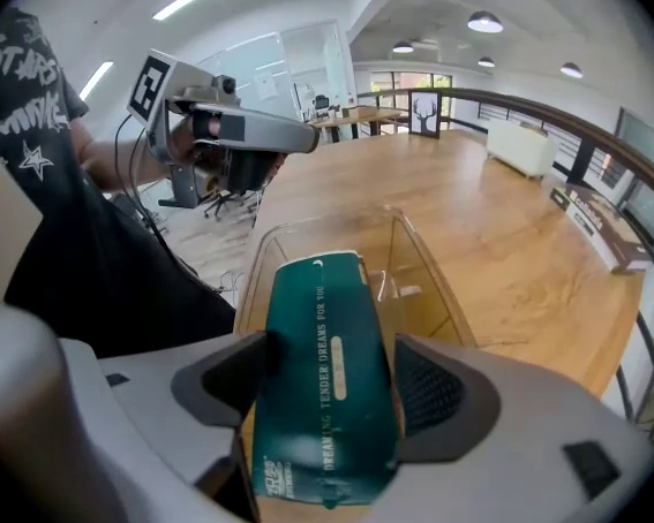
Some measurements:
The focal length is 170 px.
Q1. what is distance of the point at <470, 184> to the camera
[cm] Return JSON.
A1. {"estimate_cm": 32}

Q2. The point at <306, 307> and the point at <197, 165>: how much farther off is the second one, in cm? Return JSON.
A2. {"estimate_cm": 3}

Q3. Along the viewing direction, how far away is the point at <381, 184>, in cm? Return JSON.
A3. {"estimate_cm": 38}

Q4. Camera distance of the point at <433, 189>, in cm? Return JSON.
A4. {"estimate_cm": 33}

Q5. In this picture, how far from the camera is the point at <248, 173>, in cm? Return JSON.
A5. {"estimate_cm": 15}

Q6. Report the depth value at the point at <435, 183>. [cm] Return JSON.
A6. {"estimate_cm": 35}

